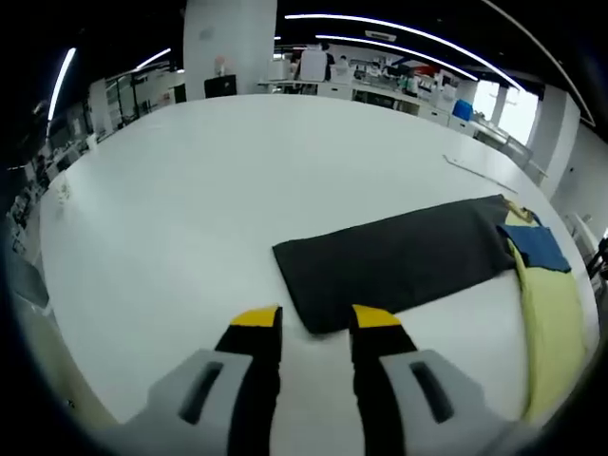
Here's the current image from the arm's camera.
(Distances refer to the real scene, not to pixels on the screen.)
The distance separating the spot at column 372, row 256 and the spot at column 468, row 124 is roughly 265.9 cm.
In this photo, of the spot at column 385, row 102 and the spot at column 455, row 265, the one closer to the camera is the spot at column 455, row 265.
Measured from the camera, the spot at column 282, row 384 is 9.7 cm away.
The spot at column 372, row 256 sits 17.3 cm from the camera.
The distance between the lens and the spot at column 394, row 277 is 15.7 cm.
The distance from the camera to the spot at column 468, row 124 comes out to 165.1 cm.
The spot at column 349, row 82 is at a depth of 185.5 cm.
